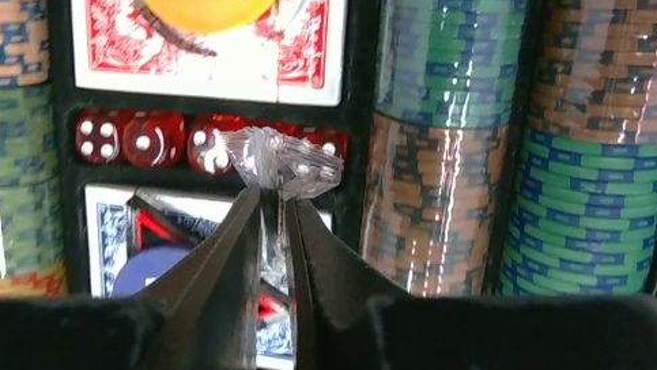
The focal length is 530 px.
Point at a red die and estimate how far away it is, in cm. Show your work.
Location: (153, 139)
Edges: (123, 140), (184, 140)
Size in pixels = 184 − 123 = 61 px
True size ≈ 2.1 cm
Distance = focal length × true size ÷ size in pixels = 530 × 2.1 ÷ 61 = 18.2 cm
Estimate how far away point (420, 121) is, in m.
0.14
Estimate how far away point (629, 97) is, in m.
0.13
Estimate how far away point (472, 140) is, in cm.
14.4
